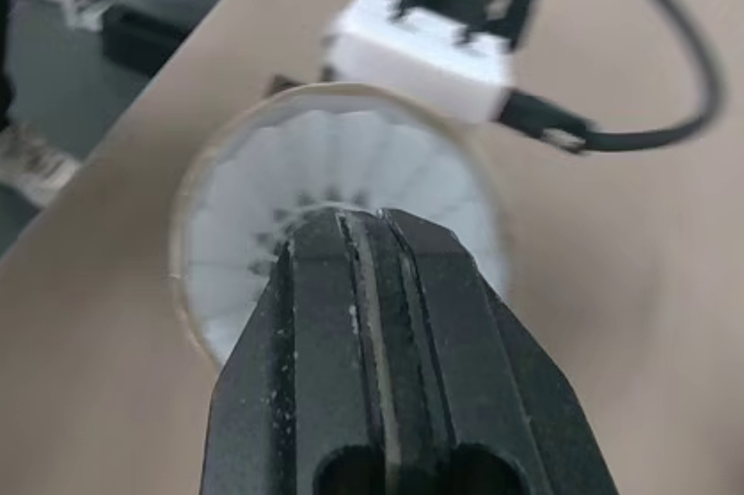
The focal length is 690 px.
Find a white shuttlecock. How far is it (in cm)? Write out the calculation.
Location: (324, 144)
Edge pixels: (172, 246), (484, 170)
Apparent size = sqrt((484 - 172)**2 + (246 - 170)**2) = 321 px
Real size ~ 6.3 cm
Distance = focal length * real size / apparent size = 690 * 6.3 / 321 = 13.5 cm
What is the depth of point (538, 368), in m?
0.07
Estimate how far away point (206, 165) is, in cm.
13.5
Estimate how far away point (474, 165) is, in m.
0.14
